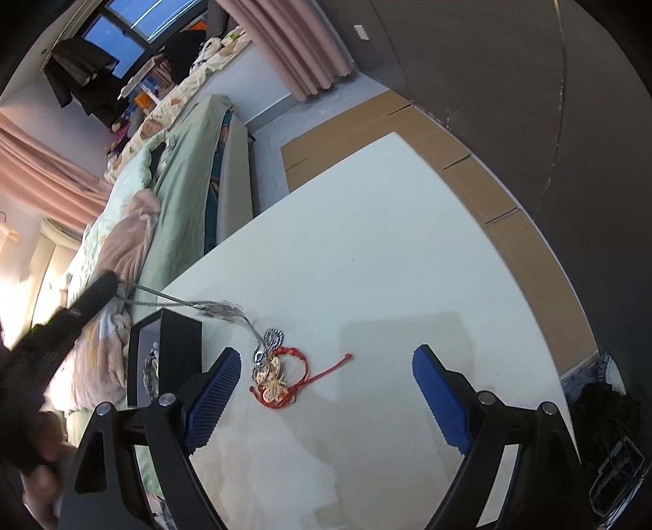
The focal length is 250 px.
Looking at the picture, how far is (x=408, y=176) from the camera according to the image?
21.6 cm

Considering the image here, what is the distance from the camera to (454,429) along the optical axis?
0.216ft

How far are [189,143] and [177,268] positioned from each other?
598mm

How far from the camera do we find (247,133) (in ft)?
4.591

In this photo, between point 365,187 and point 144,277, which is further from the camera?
point 144,277

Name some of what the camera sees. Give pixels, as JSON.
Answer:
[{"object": "silver chain", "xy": [212, 305]}]

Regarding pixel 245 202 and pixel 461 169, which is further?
pixel 245 202

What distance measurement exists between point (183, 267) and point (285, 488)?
1.529ft

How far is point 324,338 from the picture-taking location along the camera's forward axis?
0.201 meters

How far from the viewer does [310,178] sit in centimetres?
99.6

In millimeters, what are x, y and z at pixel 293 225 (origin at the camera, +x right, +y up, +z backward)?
(-35, 59, -267)

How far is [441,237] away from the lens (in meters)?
0.180

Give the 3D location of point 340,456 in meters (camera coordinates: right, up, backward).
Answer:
(0.011, -0.134, -0.156)

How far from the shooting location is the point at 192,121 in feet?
2.950

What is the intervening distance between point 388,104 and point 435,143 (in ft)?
1.358

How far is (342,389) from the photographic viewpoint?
17.8cm

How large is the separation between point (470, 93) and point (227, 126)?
113.0 cm

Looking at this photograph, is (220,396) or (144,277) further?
(144,277)
